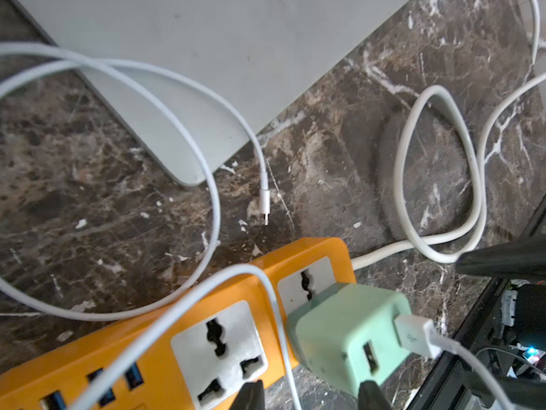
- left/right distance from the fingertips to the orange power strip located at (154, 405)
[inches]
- Left by 2.3 in.
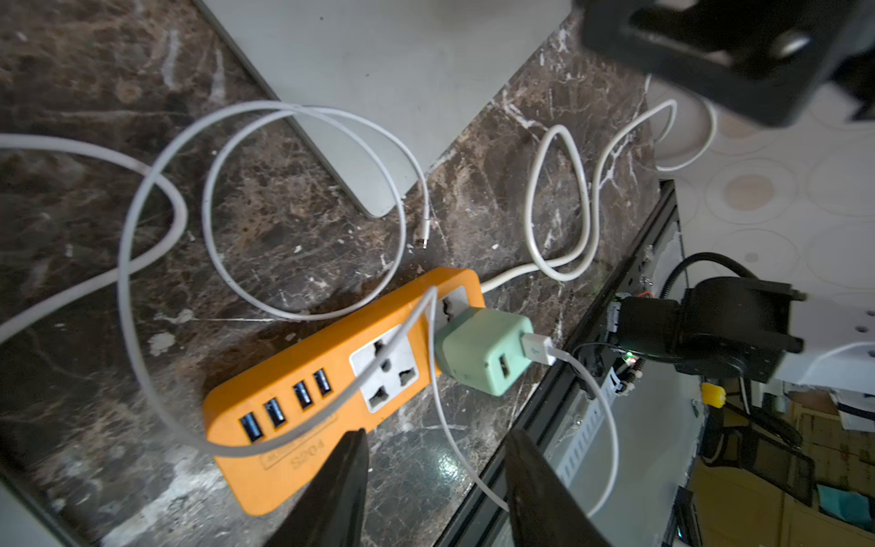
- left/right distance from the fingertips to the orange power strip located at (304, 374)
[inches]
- Left by 2.3 in.
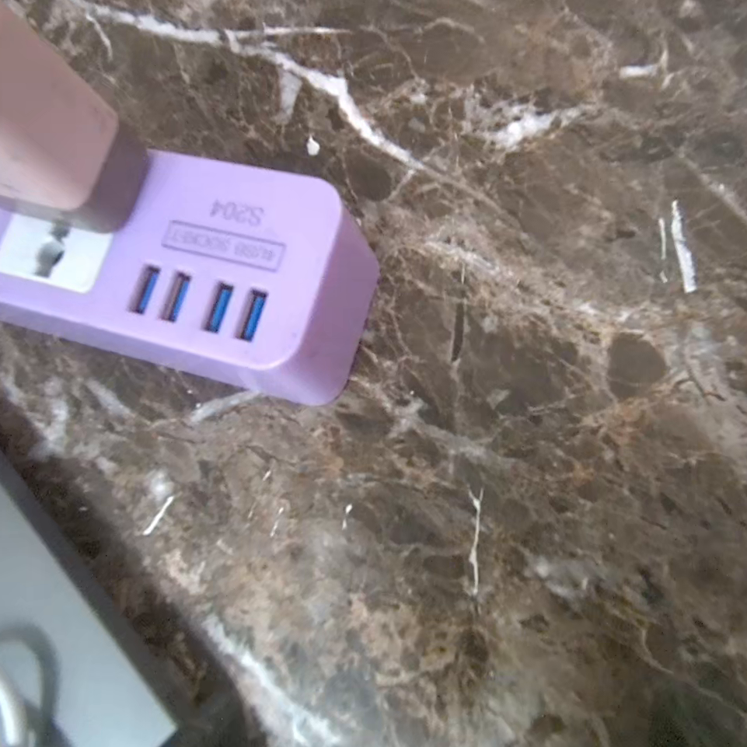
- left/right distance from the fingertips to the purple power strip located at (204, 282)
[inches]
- Left by 2.4 in.
